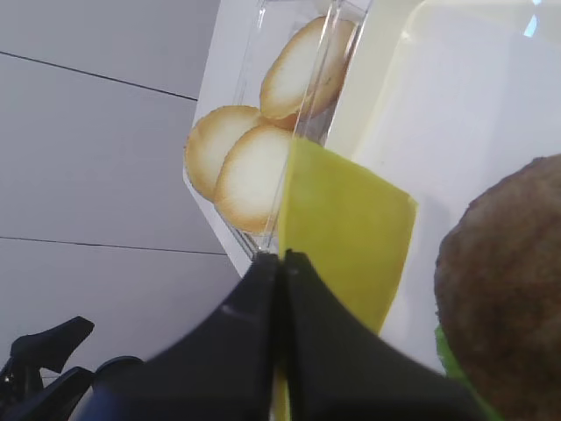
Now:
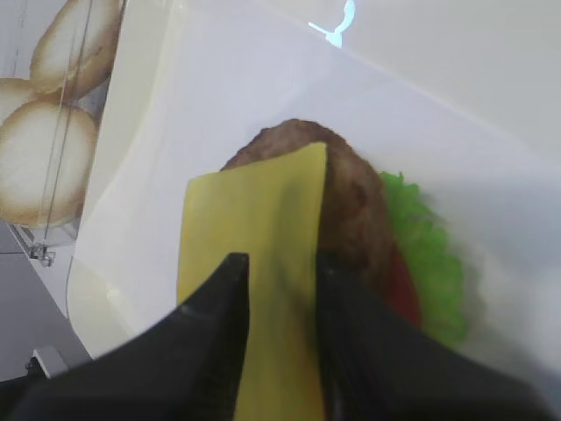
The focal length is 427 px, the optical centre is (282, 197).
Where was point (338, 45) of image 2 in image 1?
out of view
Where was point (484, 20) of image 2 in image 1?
out of view
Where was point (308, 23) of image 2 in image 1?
out of view
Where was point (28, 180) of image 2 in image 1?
[255, 193]
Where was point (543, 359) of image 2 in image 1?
out of view
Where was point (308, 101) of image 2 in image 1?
out of view
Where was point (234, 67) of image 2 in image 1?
[473, 92]
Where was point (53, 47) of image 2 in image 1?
[282, 78]
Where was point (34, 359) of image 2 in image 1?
hidden
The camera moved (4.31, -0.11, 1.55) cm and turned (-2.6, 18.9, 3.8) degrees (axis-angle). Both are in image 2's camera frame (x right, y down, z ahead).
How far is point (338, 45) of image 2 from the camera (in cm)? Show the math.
In image 1: out of view, so can't triangulate
Depth by eye ≈ 18.1 cm
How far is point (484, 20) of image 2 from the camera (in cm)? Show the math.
In image 1: out of view, so can't triangulate
Depth by eye ≈ 14.1 cm
